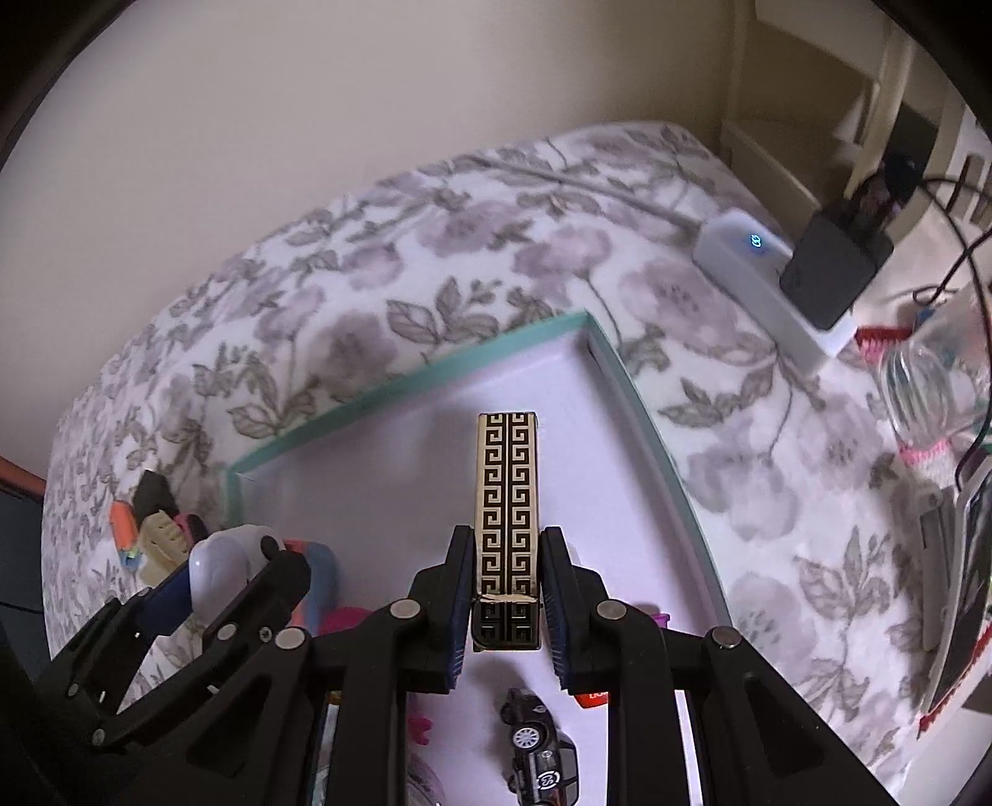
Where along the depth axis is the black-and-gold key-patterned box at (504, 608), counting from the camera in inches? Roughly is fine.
4
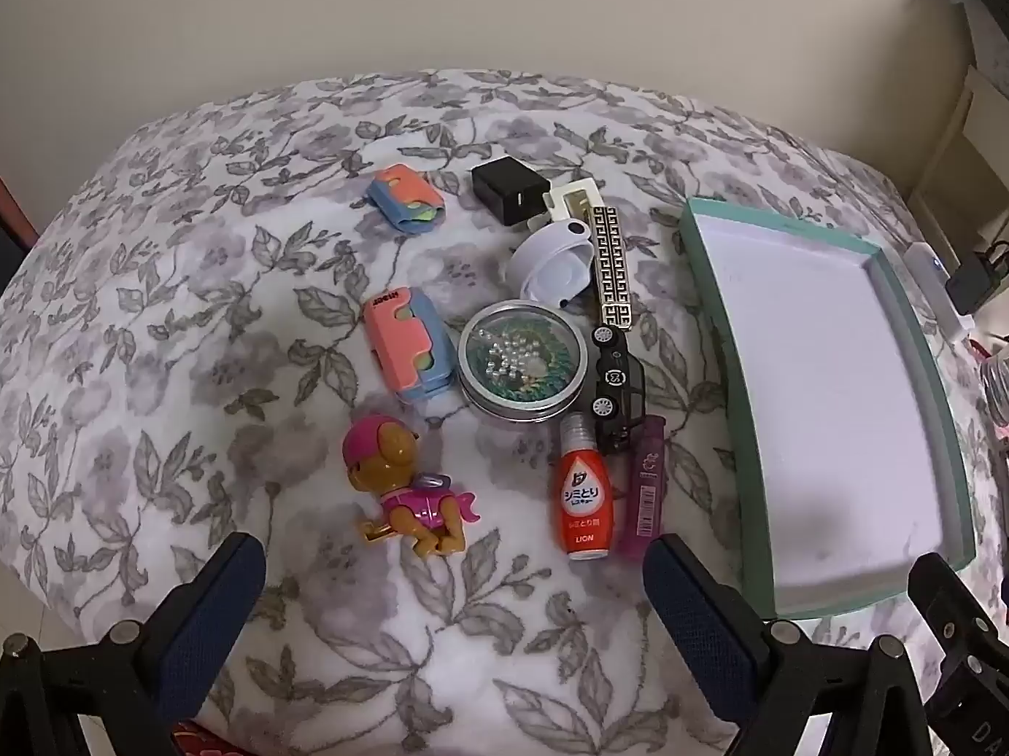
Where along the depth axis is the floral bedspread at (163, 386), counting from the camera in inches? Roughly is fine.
11
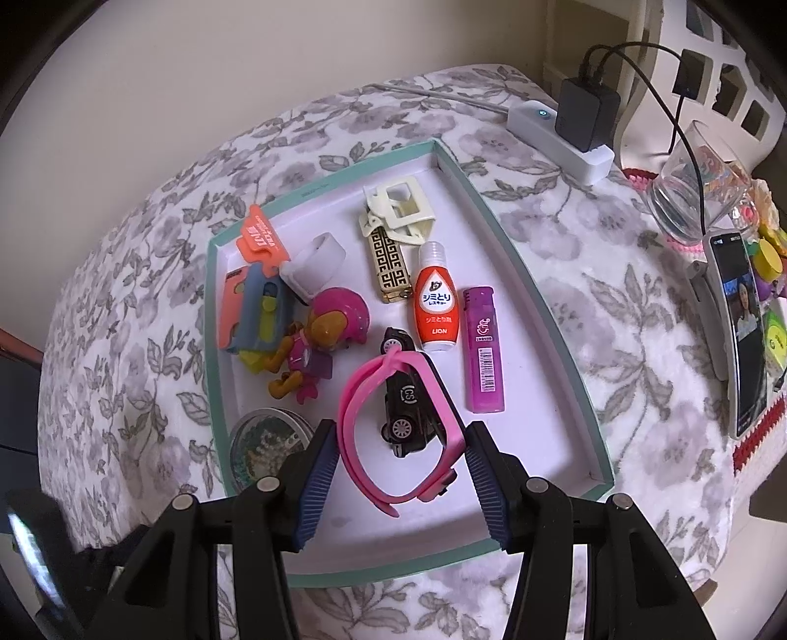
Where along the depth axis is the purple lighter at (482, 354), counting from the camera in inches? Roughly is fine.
7
